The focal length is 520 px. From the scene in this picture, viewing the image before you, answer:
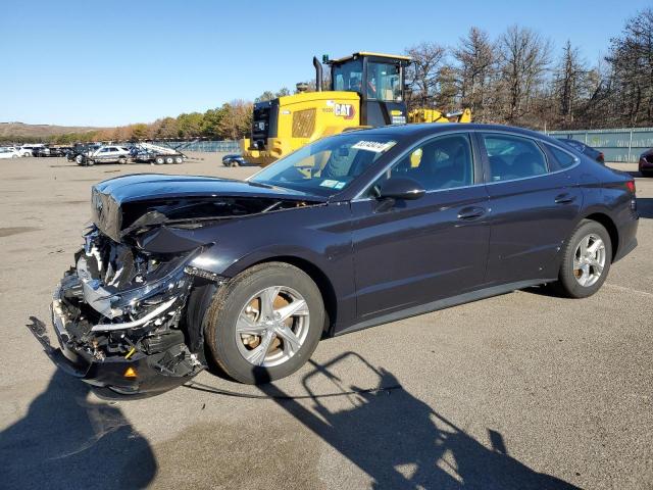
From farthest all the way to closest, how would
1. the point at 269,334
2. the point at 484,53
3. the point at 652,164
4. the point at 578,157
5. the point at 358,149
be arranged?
the point at 484,53
the point at 652,164
the point at 578,157
the point at 358,149
the point at 269,334

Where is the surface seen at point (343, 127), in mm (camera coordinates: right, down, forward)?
(403, -2822, 12414)

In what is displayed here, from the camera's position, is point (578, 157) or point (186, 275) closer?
point (186, 275)

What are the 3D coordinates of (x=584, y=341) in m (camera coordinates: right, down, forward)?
(1.99, 0.75, 4.01)

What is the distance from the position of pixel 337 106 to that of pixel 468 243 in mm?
8817

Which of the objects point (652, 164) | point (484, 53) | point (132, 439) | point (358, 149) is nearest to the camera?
point (132, 439)

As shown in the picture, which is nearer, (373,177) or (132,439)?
(132,439)

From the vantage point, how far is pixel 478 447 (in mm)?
2670

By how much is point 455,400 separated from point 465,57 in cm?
5507

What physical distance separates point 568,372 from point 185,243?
266 cm

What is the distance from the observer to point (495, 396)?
3.18 metres

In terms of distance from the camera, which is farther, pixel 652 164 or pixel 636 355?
pixel 652 164

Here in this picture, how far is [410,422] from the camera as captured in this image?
291cm

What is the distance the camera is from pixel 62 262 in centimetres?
695

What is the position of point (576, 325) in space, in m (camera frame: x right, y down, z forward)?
(2.10, 0.67, 4.34)

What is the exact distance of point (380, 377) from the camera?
3453 millimetres

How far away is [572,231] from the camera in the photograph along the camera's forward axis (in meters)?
4.77

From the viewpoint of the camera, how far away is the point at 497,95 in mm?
52688

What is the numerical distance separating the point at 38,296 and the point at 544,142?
5.29m

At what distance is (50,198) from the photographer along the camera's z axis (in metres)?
16.3

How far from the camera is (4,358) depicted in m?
3.83

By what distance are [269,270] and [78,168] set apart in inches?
1605

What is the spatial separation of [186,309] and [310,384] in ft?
3.10
